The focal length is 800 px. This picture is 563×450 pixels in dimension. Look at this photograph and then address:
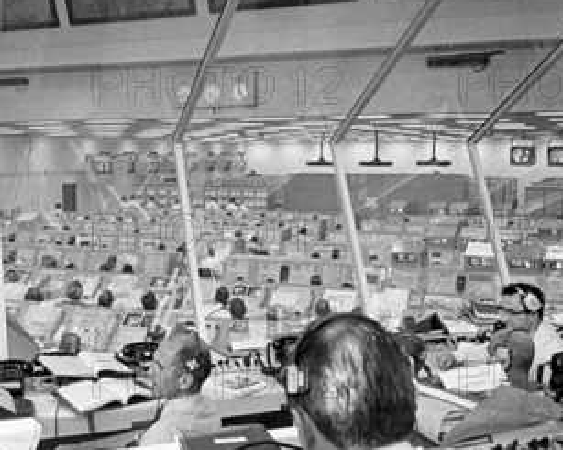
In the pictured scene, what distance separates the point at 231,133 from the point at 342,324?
12.8ft

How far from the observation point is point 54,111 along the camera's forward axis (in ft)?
15.0

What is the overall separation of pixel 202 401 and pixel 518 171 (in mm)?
4029

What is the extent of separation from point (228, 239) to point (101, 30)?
5.05 feet

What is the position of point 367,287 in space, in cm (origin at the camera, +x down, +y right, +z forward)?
(40, 55, 513)

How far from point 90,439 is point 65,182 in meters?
2.19

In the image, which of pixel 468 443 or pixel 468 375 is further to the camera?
pixel 468 375

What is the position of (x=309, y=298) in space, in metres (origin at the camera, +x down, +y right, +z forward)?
(0.46, 0.17, 5.03)

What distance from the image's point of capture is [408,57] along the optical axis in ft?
15.8

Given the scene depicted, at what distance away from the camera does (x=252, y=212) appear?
5427 mm

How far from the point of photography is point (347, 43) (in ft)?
15.3

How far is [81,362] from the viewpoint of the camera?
3.76m

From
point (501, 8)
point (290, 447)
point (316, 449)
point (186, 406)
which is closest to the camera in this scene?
point (316, 449)

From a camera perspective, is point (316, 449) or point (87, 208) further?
point (87, 208)

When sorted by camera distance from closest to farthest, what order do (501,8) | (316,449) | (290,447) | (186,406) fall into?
(316,449), (290,447), (186,406), (501,8)

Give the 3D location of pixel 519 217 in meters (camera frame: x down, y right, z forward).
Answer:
(-0.06, 1.74, 5.85)

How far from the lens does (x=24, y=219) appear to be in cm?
469

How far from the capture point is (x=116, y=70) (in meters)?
4.58

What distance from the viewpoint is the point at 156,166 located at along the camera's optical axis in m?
5.01

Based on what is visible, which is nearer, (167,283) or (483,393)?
(483,393)

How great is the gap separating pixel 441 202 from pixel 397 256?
1.95ft

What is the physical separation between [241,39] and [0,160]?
4.97ft

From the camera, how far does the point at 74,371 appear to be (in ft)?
11.9
